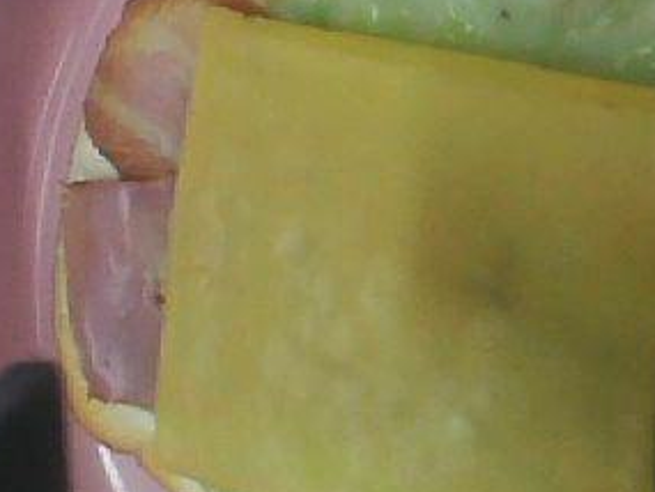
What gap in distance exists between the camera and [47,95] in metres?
0.228

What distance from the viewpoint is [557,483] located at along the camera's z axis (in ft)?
0.518

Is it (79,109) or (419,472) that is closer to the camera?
(419,472)

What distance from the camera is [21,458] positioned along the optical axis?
0.107 m

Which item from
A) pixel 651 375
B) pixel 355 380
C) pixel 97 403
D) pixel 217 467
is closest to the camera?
pixel 651 375

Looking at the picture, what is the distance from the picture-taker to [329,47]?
17.0 centimetres

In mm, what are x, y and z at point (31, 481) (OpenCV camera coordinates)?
(-27, 22, 110)

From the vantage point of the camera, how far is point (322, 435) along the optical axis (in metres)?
0.177

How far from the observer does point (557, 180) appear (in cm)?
15.2

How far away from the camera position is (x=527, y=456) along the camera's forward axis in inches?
6.27

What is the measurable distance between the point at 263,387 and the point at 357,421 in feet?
0.058

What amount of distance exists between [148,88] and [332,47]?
4.2 centimetres

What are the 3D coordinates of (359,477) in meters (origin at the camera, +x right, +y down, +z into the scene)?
(0.005, 0.034, 0.175)

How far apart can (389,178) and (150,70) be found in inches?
2.14

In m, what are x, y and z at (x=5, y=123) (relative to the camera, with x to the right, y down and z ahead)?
(-0.063, -0.024, 0.227)

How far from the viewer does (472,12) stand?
16.9cm

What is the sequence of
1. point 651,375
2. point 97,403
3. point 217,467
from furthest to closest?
point 97,403 → point 217,467 → point 651,375

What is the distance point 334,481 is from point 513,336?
0.127 feet

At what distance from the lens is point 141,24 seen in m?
0.196

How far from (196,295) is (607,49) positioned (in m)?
0.075
